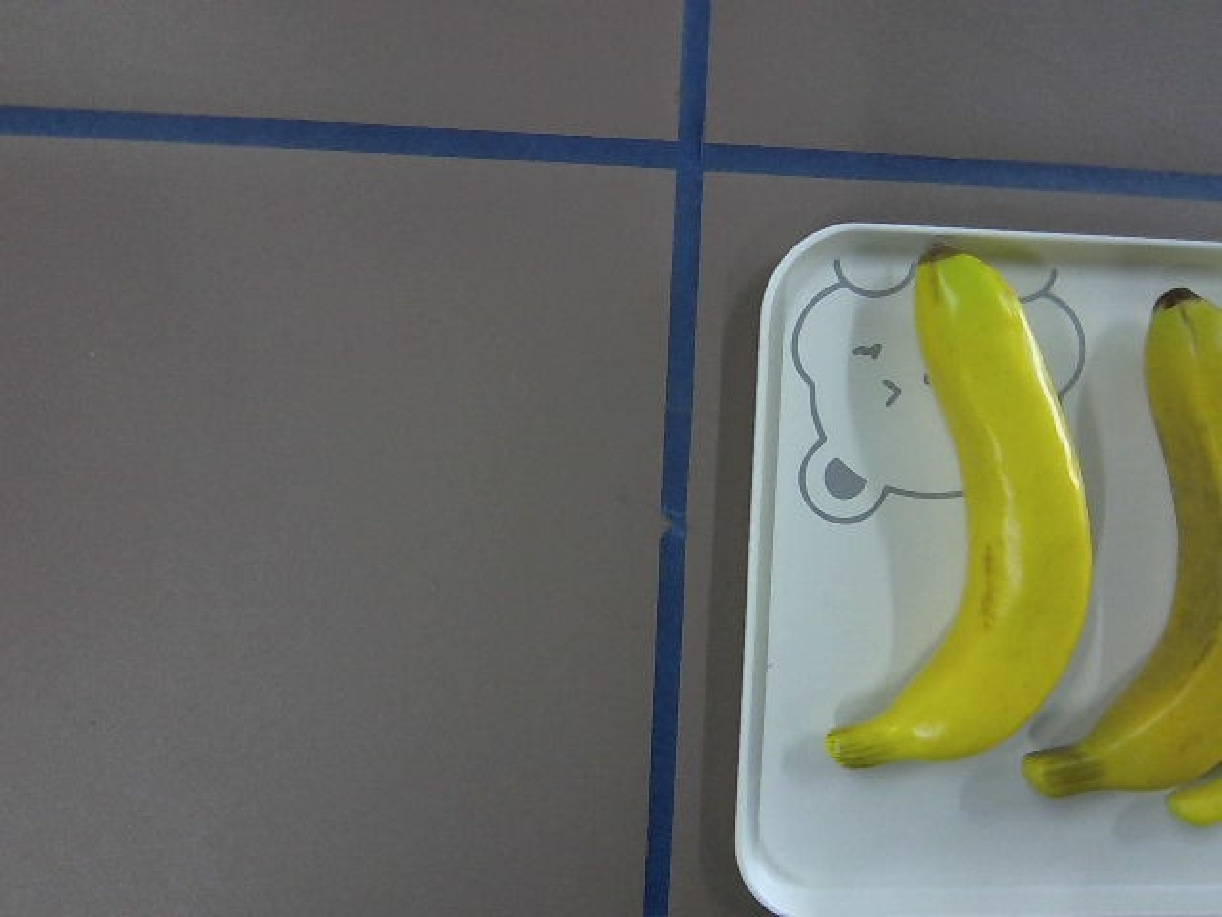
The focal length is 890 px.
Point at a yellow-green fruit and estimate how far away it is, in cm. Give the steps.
Location: (999, 663)
Endpoints: (940, 758), (1025, 319)
Apparent size = √((1025 − 940)² + (758 − 319)²) = 447 px
True size ≈ 16.1 cm
Depth = focal length × true size ÷ apparent size = 890 × 16.1 ÷ 447 = 32.1 cm
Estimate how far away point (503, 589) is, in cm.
33.5
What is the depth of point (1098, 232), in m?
0.34
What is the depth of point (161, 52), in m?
0.31
